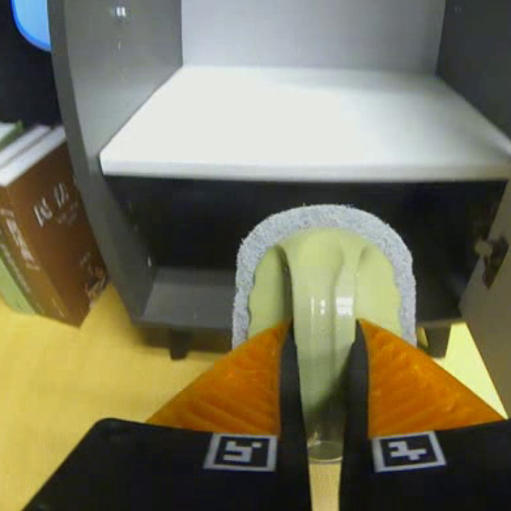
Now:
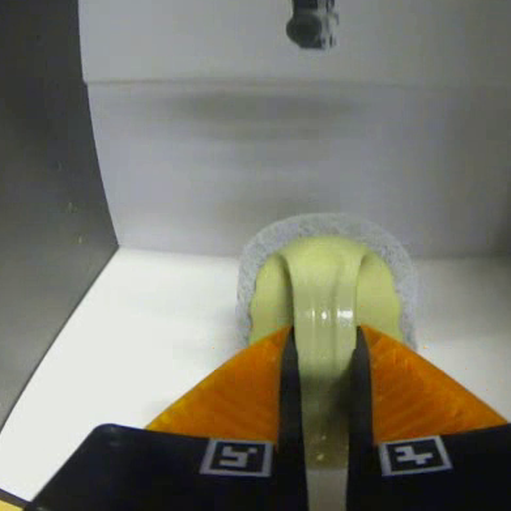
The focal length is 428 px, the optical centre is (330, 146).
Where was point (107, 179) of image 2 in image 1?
[187, 17]
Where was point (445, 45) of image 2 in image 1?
out of view
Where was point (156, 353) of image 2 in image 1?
[223, 90]
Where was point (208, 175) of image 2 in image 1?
[250, 12]
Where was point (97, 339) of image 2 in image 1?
[186, 88]
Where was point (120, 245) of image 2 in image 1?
[186, 63]
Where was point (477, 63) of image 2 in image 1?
out of view
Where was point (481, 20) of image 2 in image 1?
out of view
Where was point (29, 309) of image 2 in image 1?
[151, 64]
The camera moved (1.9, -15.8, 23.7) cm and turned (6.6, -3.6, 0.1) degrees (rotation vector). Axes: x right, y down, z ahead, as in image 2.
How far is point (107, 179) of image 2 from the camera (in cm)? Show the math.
In image 1: (187, 17)
Lens distortion: too large to triangulate
Estimated depth ~ 29.5 cm
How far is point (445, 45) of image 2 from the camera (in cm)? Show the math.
In image 1: out of view, so can't triangulate
Estimated depth ~ 26.5 cm
